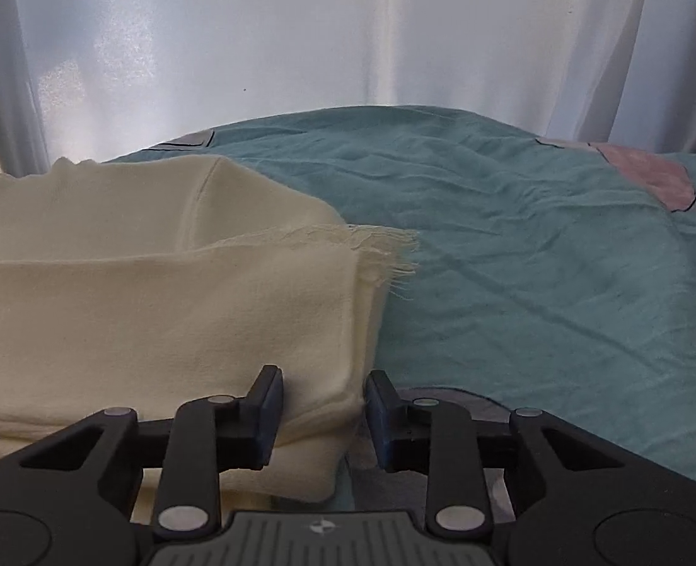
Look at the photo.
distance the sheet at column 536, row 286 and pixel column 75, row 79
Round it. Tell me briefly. About 16 in.
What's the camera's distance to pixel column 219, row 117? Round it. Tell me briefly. Roughly 16 in from the viewpoint.
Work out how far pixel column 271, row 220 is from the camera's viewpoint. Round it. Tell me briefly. Its depth is about 9 in.
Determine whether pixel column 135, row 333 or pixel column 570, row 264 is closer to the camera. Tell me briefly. Pretty sure it's pixel column 135, row 333.
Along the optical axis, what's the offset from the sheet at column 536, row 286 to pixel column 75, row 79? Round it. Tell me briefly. Approximately 5 in.
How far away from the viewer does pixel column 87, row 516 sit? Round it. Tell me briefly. It's roughly 2 in from the lens.
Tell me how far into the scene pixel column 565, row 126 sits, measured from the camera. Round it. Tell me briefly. Somewhere near 18 in.
